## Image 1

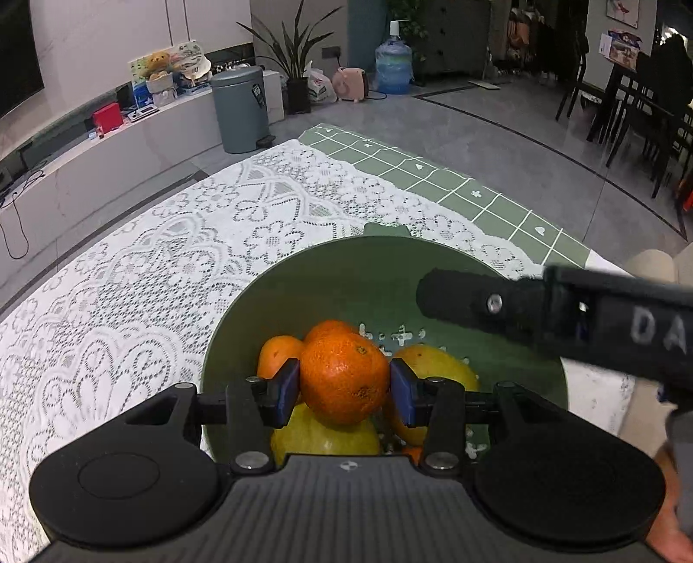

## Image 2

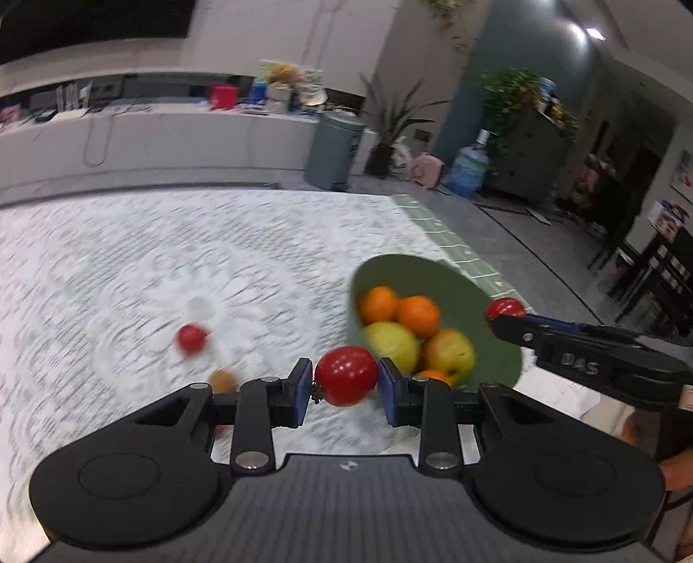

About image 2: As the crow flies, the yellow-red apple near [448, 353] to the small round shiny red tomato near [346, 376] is 19.8 cm.
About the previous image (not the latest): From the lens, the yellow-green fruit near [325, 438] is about 14.1 cm away.
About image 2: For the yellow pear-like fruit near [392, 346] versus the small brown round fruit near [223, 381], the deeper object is the yellow pear-like fruit.
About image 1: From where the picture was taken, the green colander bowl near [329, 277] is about 22.1 cm away.
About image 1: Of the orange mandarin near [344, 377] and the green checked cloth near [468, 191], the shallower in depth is the orange mandarin.
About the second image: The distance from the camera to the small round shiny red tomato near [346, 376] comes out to 13.8 cm.
